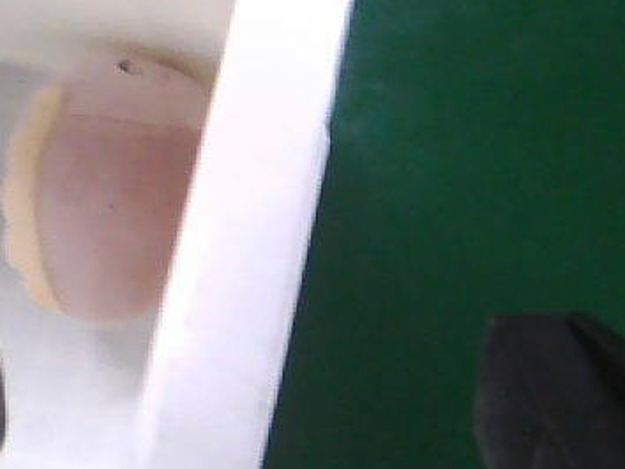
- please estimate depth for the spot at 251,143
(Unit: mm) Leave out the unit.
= 136
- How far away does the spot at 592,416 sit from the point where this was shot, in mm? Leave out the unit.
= 98
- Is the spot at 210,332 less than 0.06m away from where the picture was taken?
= no
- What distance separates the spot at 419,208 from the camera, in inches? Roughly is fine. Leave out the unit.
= 14
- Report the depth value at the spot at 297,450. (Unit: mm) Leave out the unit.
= 333
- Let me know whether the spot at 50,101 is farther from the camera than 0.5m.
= no
